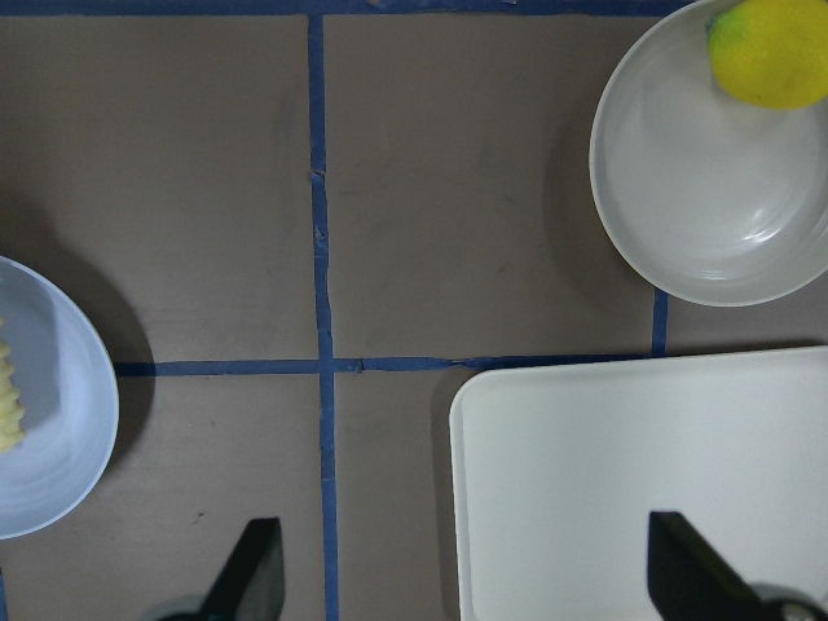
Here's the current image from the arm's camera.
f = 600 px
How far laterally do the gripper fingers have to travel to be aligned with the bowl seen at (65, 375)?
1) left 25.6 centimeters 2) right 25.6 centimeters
1)
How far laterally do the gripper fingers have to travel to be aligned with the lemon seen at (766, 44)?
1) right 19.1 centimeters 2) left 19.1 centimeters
1)
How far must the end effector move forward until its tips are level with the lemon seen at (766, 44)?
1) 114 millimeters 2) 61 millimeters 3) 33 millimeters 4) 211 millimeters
4)
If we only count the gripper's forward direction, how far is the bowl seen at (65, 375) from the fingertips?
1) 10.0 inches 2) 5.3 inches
1)
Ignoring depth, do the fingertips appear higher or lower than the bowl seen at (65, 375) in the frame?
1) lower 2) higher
1)
